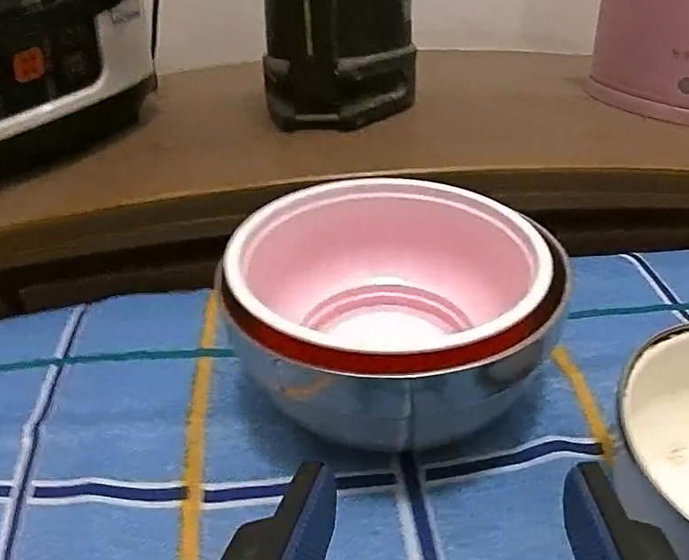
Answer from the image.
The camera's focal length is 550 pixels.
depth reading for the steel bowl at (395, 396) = 15 centimeters
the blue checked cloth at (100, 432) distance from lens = 21 centimeters
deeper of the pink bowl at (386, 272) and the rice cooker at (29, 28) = the rice cooker
